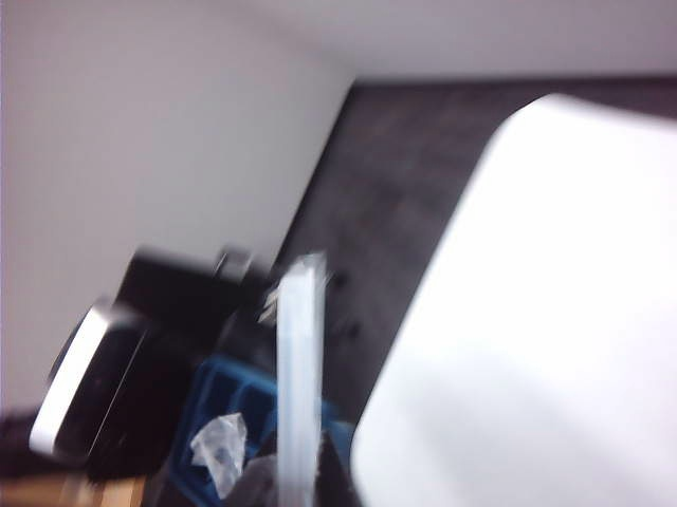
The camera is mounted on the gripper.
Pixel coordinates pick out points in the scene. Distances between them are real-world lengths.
Q: I'd like to know the distance between point (177, 42) and point (163, 69). Tell me briefly.
A: Approximately 0.15 metres.
Q: Depth-wise, which is further back, point (234, 86) or point (638, 336)? Tell me briefly.
A: Point (234, 86) is more distant.
Q: If I'm looking through this camera, how far away is point (10, 83)? Tell me briefly.
A: Point (10, 83) sits about 2.18 metres away.
Q: how far point (234, 86) from point (10, 83)
Tell me briefly.
A: 1.03 metres
Q: Estimate the distance between the camera and point (570, 423). Tell me briefly.
A: It's 0.35 metres away.
Q: Need the farther of point (295, 241) and point (177, 42) from the camera. Tell me briefly.
A: That would be point (295, 241).
Q: How much distance separates the camera from point (163, 69)? Tell me briefly.
A: Somewhere near 2.44 metres.
